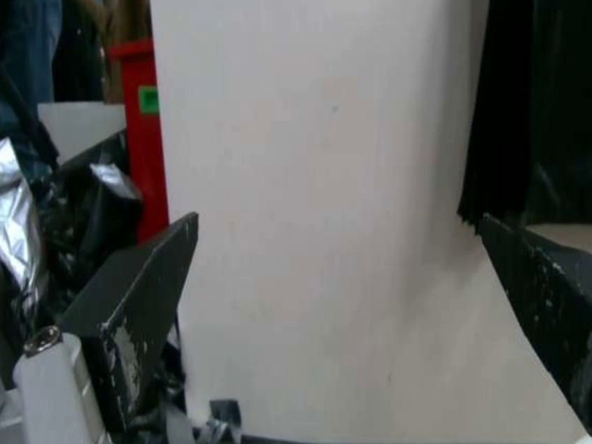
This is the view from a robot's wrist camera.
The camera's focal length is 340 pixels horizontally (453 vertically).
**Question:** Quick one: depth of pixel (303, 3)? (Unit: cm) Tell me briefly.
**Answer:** From the viewpoint of this photo, pixel (303, 3) is 46.1cm away.

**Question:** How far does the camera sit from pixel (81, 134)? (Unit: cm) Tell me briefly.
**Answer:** Along the camera's viewing axis, pixel (81, 134) is 80.0cm out.

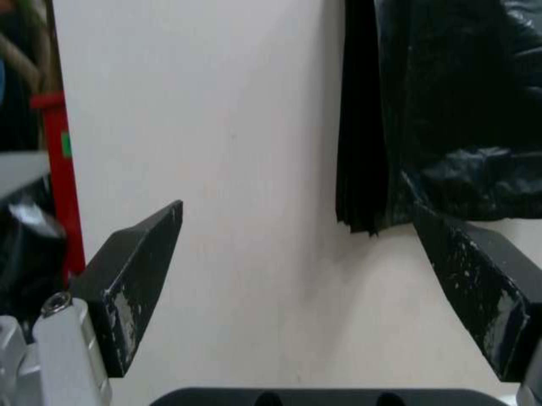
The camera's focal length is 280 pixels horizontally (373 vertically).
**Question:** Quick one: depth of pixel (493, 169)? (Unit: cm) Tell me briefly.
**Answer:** From the viewpoint of this photo, pixel (493, 169) is 37.1cm away.

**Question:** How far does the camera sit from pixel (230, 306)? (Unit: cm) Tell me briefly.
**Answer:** Along the camera's viewing axis, pixel (230, 306) is 47.6cm out.

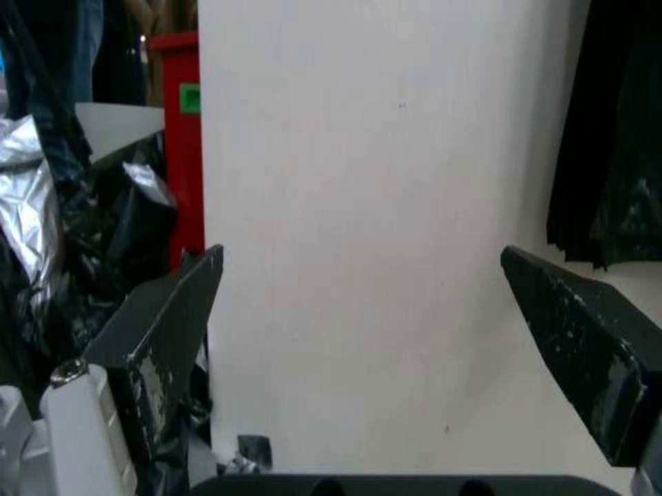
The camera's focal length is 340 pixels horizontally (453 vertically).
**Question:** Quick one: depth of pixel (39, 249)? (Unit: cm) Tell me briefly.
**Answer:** From the viewpoint of this photo, pixel (39, 249) is 39.5cm away.

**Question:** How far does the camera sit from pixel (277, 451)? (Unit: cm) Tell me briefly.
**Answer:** Along the camera's viewing axis, pixel (277, 451) is 54.1cm out.

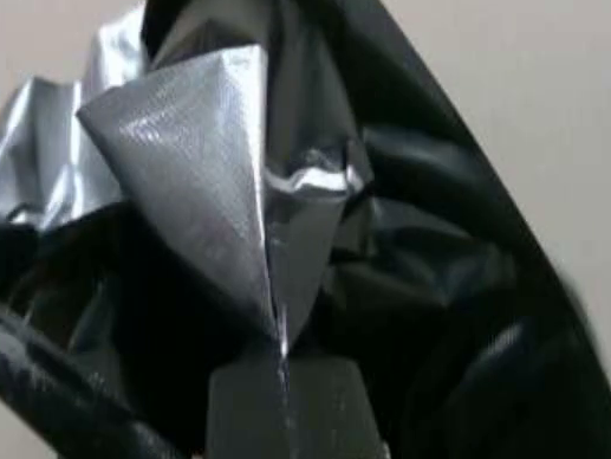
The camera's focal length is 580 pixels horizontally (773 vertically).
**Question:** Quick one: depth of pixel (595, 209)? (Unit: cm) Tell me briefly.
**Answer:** From the viewpoint of this photo, pixel (595, 209) is 32.6cm away.

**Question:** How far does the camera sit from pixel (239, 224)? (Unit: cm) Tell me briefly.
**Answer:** Along the camera's viewing axis, pixel (239, 224) is 14.5cm out.

